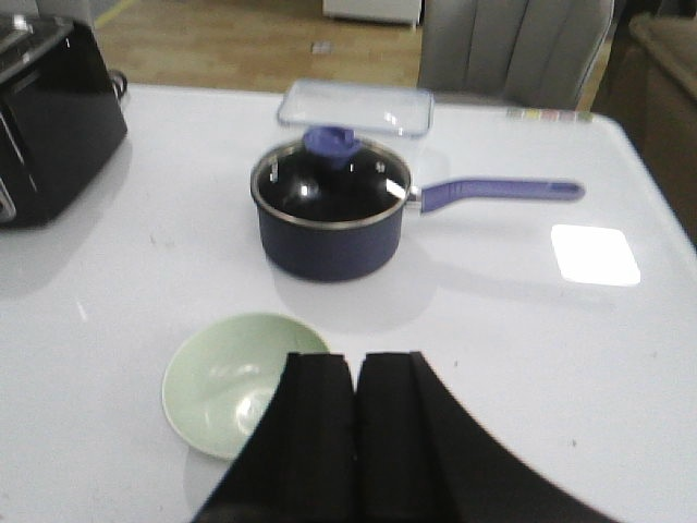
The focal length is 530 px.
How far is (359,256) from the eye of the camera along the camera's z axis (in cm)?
56.2

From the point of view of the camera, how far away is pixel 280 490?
0.074m

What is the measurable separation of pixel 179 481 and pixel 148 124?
1.876 ft

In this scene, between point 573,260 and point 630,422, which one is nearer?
point 630,422

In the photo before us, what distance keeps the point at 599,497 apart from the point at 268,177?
1.379 feet

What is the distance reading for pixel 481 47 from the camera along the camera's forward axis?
156.7 cm

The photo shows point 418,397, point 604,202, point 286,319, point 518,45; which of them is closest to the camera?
point 418,397

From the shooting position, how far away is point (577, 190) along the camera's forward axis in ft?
1.824

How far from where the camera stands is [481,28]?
1.537m

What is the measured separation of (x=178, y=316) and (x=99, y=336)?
2.90 inches

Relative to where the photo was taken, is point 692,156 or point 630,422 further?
point 692,156

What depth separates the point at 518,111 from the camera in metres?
0.901

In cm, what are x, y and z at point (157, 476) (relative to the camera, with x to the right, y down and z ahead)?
(-14.7, 17.8, 42.3)

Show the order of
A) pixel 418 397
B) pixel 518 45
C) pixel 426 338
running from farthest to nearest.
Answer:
pixel 518 45
pixel 426 338
pixel 418 397

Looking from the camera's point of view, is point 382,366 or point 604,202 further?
point 604,202

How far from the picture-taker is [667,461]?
1.478ft

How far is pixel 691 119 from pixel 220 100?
1133 mm

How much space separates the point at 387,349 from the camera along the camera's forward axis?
0.525m

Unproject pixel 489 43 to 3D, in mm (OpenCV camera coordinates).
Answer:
(416, -592, 1555)

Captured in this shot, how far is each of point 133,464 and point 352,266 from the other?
271 mm

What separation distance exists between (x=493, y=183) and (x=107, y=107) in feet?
1.657

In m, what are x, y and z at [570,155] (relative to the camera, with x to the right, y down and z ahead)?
(0.334, -0.139, 0.801)

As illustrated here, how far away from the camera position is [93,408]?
46.5cm
